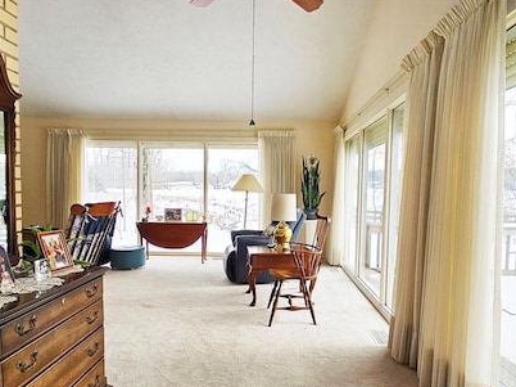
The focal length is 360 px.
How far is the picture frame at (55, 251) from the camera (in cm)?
173.5
